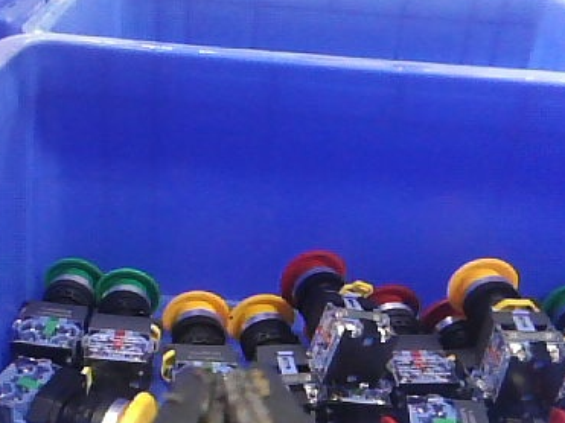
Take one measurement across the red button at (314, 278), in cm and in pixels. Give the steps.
Real size ≈ 3.9 cm
Edge pixels: (294, 308), (333, 252)
Size in the image = √((333 − 294)² + (308 − 252)²) = 68 px
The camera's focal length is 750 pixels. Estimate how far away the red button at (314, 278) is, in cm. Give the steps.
Distance = focal length × real size ÷ size in the image = 750 × 3.9 ÷ 68 = 43.0 cm
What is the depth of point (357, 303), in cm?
37.7
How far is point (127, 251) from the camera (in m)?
0.461
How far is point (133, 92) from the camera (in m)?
0.420
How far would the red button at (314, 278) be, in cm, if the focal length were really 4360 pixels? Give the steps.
Distance = focal length × real size ÷ size in the image = 4360 × 3.9 ÷ 68 = 250.1 cm
